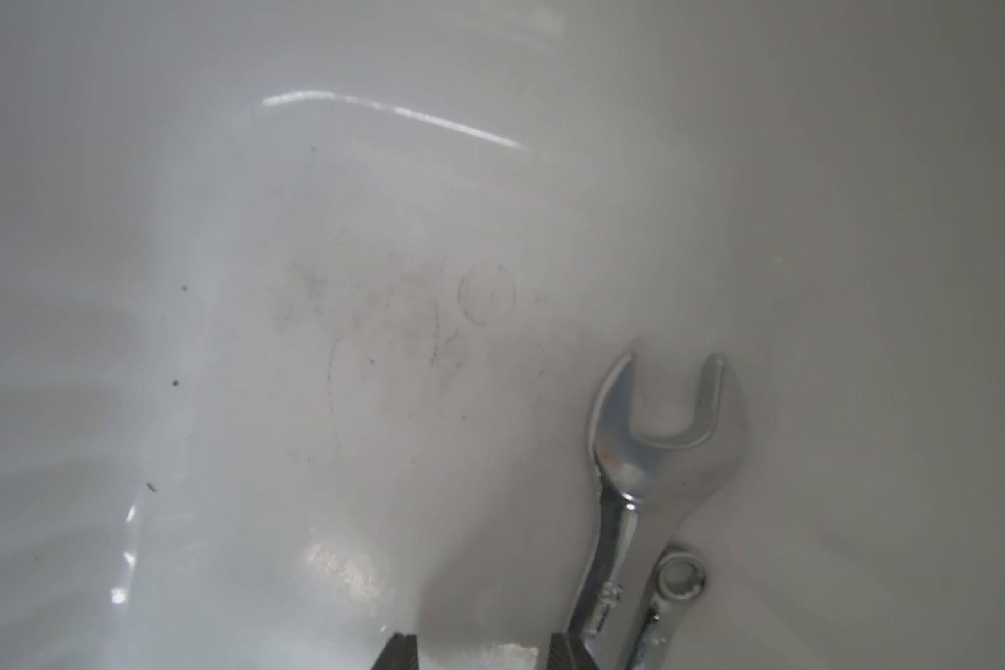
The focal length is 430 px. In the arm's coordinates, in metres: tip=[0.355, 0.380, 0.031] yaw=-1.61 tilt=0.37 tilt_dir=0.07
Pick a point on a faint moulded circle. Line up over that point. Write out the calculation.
Faint moulded circle: at (486, 293)
Where the gripper would land: (491, 620)
Error right in the picture ≈ -0.001 m
Error up in the picture ≈ 0.071 m
Picture right, in the arm's axes = (cos(yaw), sin(yaw)) = (cos(-1.61), sin(-1.61)) = (-0.039, -0.999)
Picture up, in the arm's axes = (-sin(yaw), cos(yaw)) = (0.999, -0.039)
Move = error right × picture right + error up × picture up = -0.001 × (-0.039, -0.999) + 0.071 × (0.999, -0.039) = (0.071, -0.002) m
New position = tip + move = (0.355, 0.380) + (0.071, -0.002) = (0.426, 0.378) m
Length of the move = √(0.071² + (-0.002)²) = 0.071 m
Lined up before moving (within 0.02 m)? 0.071 ≥ 0.02, so no
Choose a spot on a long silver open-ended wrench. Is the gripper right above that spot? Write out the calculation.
Long silver open-ended wrench: at (655, 477)
Where the gripper would land: (491, 620)
Error right in the picture ≈ 0.037 m
Error up in the picture ≈ 0.033 m
Picture right, in the arm's axes = (cos(yaw), sin(yaw)) = (cos(-1.61), sin(-1.61)) = (-0.039, -0.999)
Picture up, in the arm's axes = (-sin(yaw), cos(yaw)) = (0.999, -0.039)
Move = error right × picture right + error up × picture up = 0.037 × (-0.039, -0.999) + 0.033 × (0.999, -0.039) = (0.032, -0.038) m
New position = tip + move = (0.355, 0.380) + (0.032, -0.038) = (0.387, 0.342) m
Length of the move = √(0.032² + (-0.038)²) = 0.050 m
Lined up (within 0.02 m)? 0.050 ≥ 0.02, so no
